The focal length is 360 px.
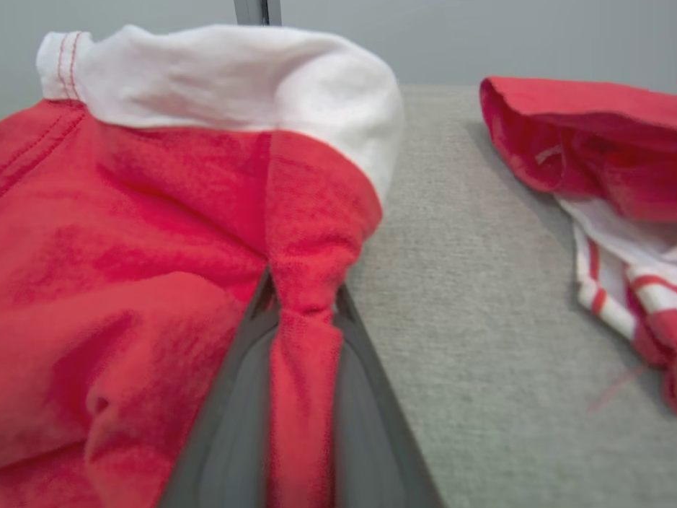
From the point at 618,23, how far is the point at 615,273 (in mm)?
523

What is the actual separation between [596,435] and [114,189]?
164 mm

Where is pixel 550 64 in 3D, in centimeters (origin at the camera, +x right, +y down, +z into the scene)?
(29.6, -26.6, 50.5)

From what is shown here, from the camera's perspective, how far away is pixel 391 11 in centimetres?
46.6

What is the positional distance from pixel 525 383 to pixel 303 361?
3.13 inches

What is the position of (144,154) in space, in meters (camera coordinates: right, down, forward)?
(-0.059, -0.031, 0.102)

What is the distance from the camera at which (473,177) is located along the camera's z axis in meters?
0.182

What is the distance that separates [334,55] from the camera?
8.3 centimetres

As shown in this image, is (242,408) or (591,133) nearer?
(242,408)

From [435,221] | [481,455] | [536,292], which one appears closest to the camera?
[481,455]

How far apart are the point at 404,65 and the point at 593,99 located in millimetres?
418

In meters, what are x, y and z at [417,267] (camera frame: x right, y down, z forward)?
(0.030, 0.005, 0.140)

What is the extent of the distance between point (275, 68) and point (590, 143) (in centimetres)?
13.5

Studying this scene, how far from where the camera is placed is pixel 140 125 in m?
0.099

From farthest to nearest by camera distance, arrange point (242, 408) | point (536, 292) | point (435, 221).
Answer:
point (435, 221) → point (536, 292) → point (242, 408)

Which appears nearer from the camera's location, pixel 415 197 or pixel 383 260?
pixel 383 260

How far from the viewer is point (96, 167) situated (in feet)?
0.365

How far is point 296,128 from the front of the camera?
83 millimetres

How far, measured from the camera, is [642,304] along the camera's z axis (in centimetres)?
11.9

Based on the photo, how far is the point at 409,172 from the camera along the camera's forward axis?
0.182 metres

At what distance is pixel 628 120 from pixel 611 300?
0.201 feet

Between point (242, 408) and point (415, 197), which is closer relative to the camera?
point (242, 408)

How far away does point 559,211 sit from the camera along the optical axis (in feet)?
0.546
